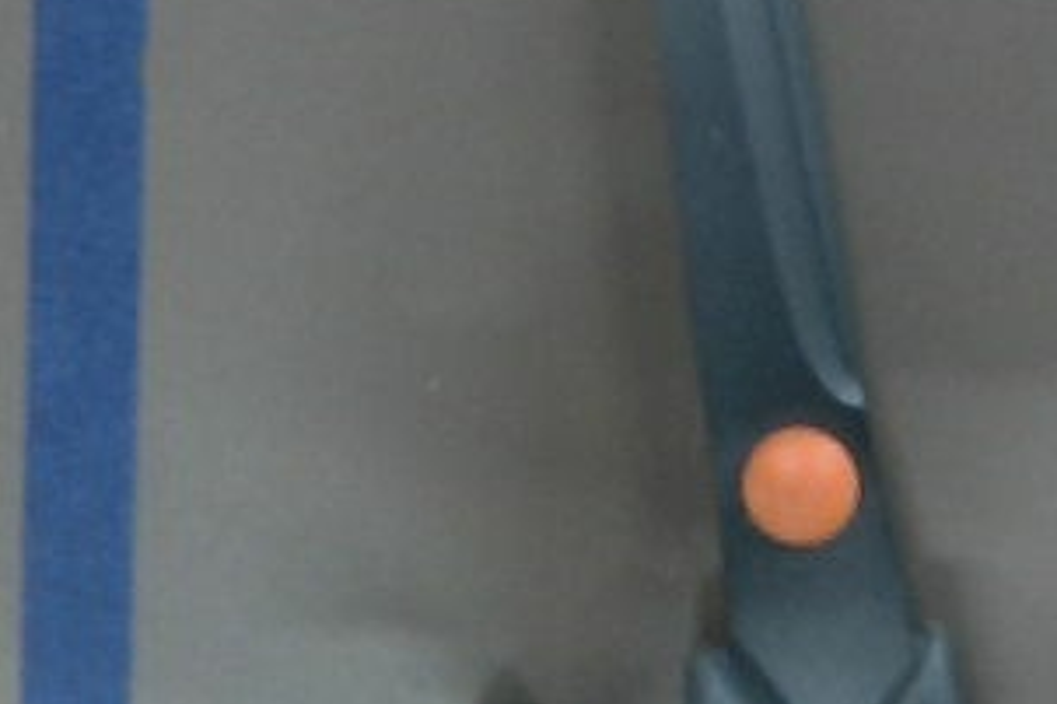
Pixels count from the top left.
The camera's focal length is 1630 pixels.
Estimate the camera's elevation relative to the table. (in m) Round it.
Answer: 0.14 metres
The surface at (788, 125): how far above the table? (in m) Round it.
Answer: 0.00 metres
